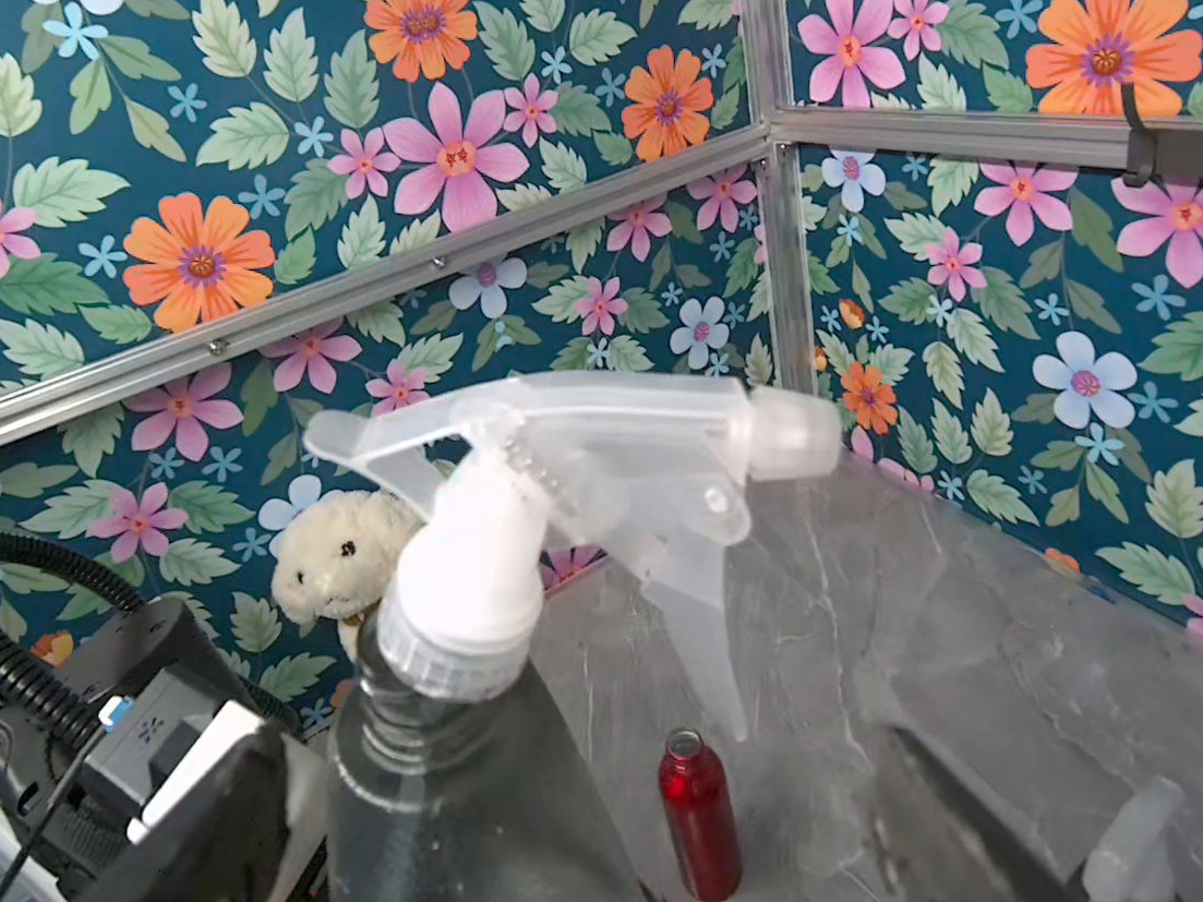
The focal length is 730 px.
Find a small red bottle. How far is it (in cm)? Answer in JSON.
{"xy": [695, 781], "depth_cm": 49.8}
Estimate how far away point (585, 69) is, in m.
0.76
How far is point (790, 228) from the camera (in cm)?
88.9
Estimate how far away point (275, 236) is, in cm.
66.1
